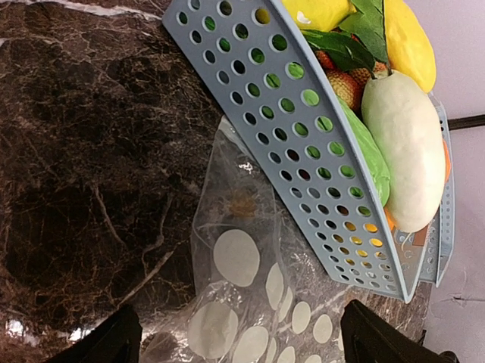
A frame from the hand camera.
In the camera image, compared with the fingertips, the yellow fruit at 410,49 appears higher.
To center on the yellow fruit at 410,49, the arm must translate right.
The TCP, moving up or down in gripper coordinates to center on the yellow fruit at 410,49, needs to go 12.3 centimeters up.
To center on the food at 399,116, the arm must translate right.
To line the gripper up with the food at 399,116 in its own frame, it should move 9.1 centimeters right and 7.1 centimeters up.
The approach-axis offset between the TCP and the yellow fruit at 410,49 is 13.6 centimeters.
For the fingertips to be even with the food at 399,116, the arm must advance 6.8 centimeters.
